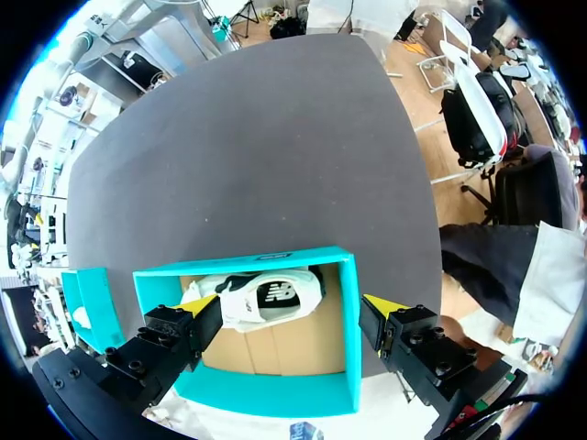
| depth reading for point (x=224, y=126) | 40.2 centimeters |
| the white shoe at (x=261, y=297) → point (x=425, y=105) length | 172.0 centimeters |
